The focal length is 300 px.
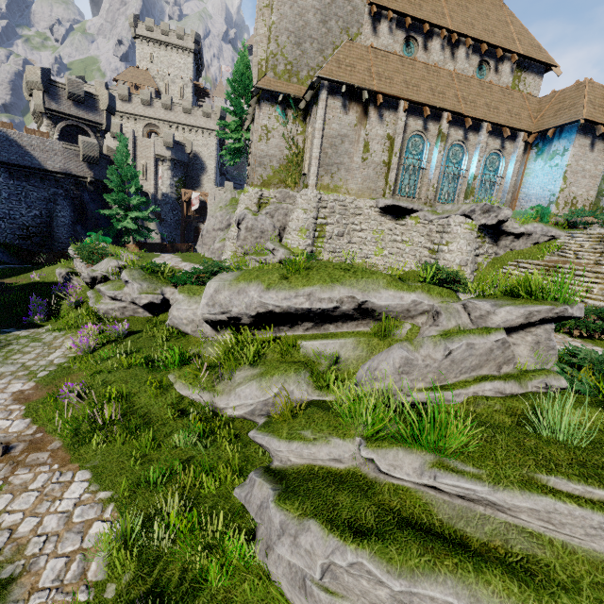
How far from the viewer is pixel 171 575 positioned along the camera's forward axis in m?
4.14

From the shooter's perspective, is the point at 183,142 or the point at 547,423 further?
the point at 183,142

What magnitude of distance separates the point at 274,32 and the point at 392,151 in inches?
396

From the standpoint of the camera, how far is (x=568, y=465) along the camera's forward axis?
323 centimetres

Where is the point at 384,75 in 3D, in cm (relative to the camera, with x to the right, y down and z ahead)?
(482, -1320, 1764)

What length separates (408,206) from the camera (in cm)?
1700

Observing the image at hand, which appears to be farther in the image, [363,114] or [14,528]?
[363,114]

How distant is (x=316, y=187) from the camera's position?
706 inches

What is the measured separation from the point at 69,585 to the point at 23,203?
33431mm

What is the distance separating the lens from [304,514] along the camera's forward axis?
340 centimetres

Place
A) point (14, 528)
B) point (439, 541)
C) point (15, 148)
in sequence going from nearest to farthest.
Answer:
point (439, 541), point (14, 528), point (15, 148)

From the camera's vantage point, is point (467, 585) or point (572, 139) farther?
point (572, 139)

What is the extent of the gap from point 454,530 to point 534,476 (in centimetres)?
101

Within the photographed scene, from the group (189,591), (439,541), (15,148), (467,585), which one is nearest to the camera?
(467,585)

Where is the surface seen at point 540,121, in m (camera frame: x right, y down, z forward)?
(15.81, -11.99, 20.03)

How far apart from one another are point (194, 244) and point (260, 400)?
50512mm

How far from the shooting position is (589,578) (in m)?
2.56

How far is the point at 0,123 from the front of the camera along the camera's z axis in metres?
26.7

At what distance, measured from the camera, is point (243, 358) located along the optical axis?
26.2 ft

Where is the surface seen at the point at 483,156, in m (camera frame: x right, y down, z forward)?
(12.09, -9.70, 20.09)

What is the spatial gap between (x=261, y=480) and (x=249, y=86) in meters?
31.9

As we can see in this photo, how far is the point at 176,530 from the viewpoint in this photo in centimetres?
462

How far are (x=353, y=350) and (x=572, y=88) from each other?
2512 centimetres
